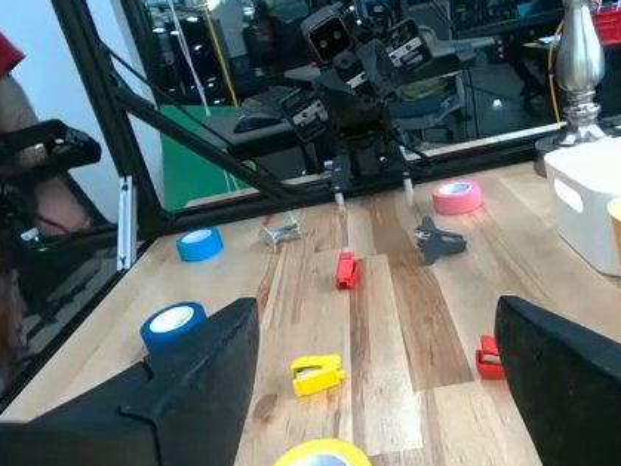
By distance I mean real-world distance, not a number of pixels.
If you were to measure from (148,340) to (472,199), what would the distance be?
1.336 feet

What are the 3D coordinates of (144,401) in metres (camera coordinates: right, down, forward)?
(-0.022, 0.022, 0.064)

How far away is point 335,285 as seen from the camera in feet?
1.671

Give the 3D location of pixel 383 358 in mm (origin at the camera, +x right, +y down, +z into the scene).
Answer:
(59, 100, 380)

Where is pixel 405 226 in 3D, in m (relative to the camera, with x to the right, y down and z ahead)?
(0.122, -0.009, 0.605)

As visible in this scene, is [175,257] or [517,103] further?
[517,103]

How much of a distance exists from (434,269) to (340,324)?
0.121m

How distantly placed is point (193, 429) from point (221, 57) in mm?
3384

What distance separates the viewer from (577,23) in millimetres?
577

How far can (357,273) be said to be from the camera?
518mm

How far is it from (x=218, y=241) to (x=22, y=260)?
1.315 feet

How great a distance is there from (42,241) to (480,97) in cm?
286.1

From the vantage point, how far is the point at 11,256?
84.6cm

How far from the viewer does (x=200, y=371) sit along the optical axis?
0.073 m

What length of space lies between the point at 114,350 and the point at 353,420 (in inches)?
11.16

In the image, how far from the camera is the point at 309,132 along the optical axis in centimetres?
59.1

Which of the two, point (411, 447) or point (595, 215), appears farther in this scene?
point (595, 215)

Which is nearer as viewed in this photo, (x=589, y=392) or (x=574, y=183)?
(x=589, y=392)

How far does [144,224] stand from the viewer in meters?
0.794

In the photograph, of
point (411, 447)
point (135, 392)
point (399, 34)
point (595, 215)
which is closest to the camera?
point (135, 392)

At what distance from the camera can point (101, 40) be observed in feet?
2.306

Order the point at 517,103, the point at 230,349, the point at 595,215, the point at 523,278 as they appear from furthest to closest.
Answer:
1. the point at 517,103
2. the point at 523,278
3. the point at 595,215
4. the point at 230,349

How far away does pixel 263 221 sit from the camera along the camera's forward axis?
75.6cm
